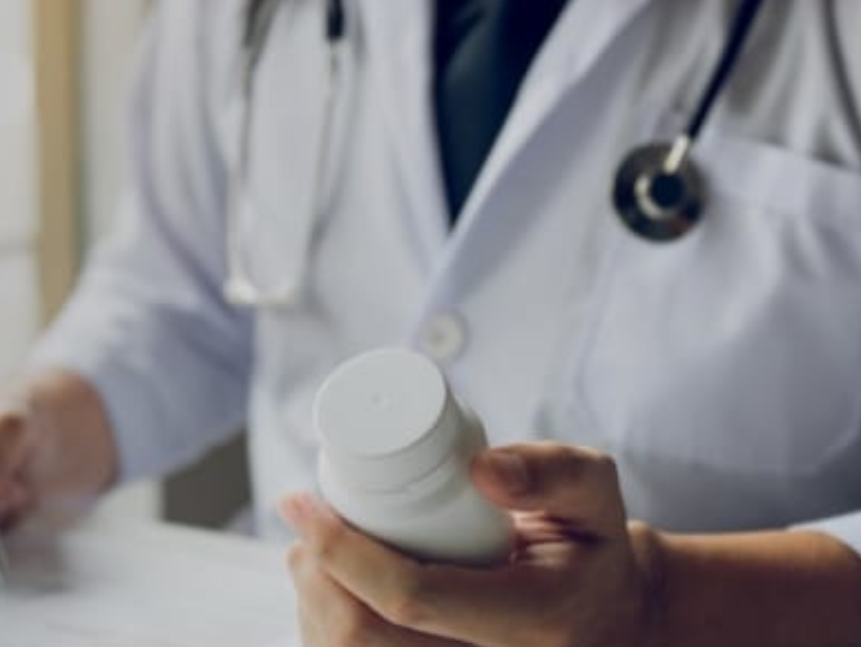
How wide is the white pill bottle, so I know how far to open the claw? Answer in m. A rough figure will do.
0.06m

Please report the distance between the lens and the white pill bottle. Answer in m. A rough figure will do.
0.90m

